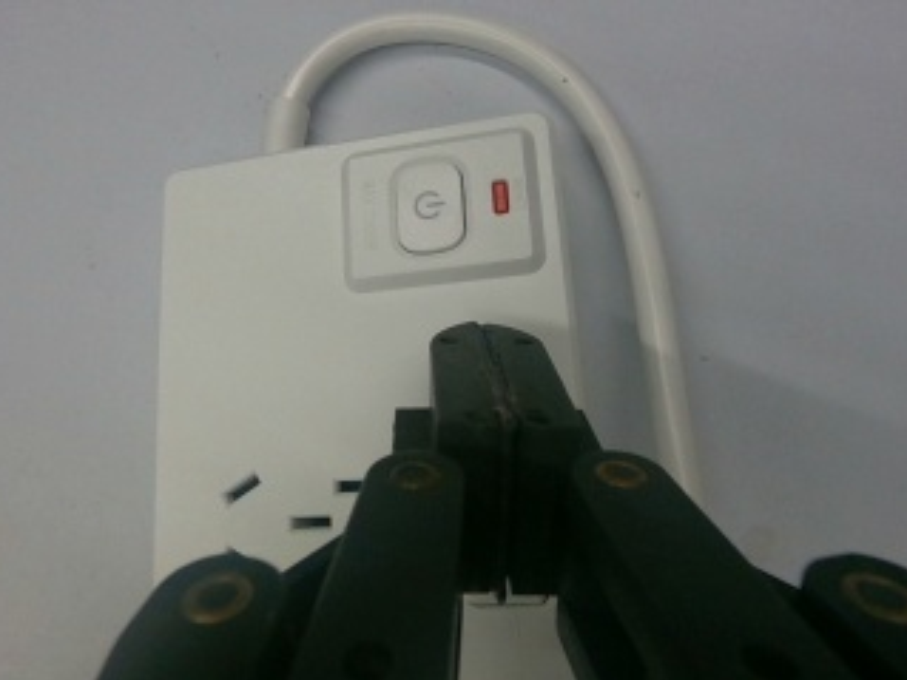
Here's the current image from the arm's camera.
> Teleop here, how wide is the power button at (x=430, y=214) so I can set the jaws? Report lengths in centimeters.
1.3 cm
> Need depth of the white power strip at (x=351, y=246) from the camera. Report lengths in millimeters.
120 mm
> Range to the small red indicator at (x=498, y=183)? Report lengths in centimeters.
11.5 cm
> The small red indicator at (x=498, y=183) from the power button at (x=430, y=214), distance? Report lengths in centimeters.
1.4 cm
